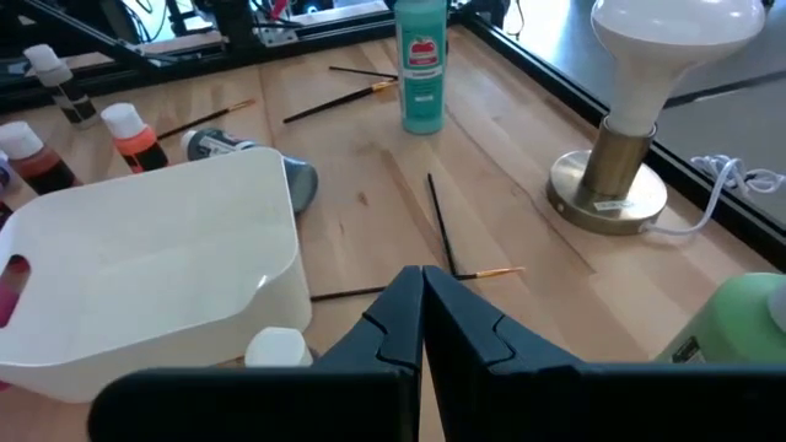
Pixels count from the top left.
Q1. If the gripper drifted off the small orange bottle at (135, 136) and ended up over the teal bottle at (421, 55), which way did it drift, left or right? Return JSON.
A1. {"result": "right"}

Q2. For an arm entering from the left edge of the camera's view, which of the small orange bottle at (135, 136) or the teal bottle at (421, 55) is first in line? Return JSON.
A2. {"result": "the small orange bottle"}

